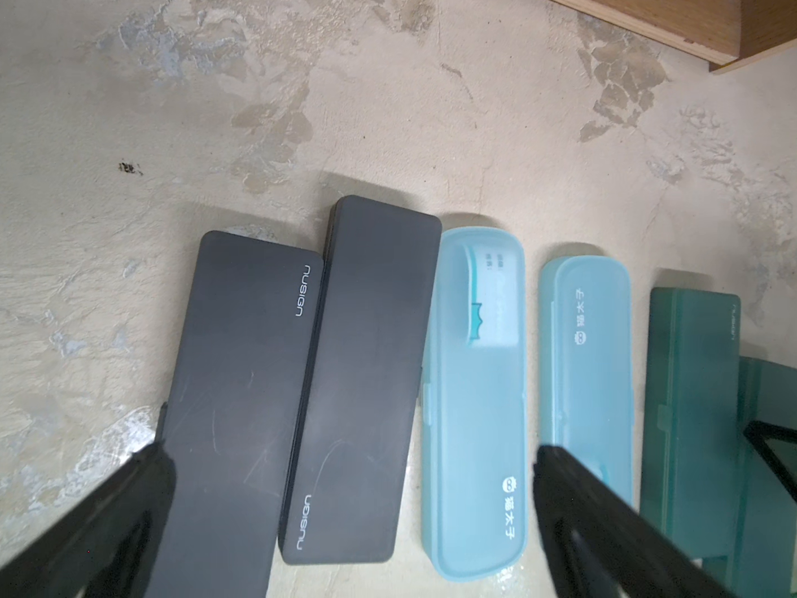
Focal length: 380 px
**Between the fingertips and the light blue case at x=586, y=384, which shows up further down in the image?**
The fingertips.

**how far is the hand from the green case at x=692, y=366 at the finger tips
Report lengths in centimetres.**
About 33.6 cm.

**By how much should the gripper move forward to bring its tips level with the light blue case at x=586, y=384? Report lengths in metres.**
About 0.144 m.

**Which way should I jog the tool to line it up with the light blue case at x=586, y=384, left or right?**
Right.

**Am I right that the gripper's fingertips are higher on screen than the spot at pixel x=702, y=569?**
Yes.

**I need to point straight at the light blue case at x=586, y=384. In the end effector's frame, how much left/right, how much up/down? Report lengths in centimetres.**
16.9 cm to the right and 12.1 cm down.

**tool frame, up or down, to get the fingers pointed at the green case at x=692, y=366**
Down.

